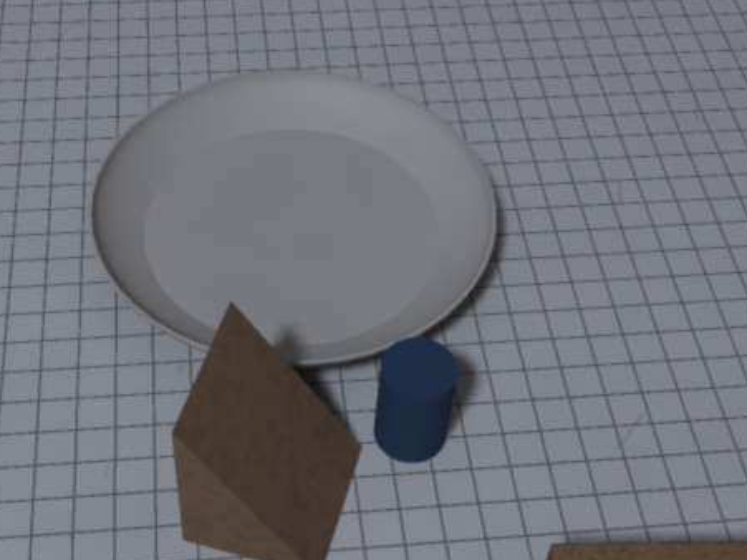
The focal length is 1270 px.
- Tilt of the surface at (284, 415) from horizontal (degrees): 53
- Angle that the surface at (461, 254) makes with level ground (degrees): 32
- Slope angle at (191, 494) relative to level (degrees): 90
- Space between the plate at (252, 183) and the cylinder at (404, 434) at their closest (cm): 0.8
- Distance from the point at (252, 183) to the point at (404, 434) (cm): 11.7
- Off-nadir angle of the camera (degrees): 41
